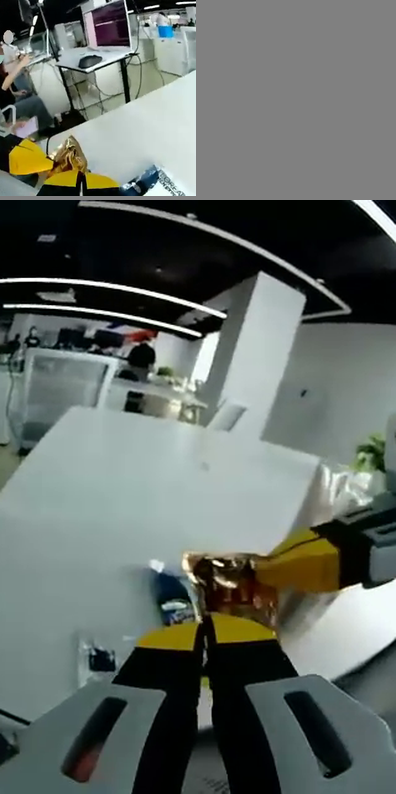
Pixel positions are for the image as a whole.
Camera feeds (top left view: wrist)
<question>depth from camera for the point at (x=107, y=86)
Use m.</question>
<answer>~2.08 metres</answer>
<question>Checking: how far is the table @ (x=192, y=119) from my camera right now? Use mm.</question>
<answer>~323 millimetres</answer>
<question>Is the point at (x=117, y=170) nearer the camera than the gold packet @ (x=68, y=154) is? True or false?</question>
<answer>false</answer>
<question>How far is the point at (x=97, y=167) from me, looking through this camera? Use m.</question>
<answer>~0.26 metres</answer>
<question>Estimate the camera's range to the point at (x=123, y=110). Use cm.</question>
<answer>~43 centimetres</answer>
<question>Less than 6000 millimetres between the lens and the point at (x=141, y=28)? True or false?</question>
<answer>true</answer>
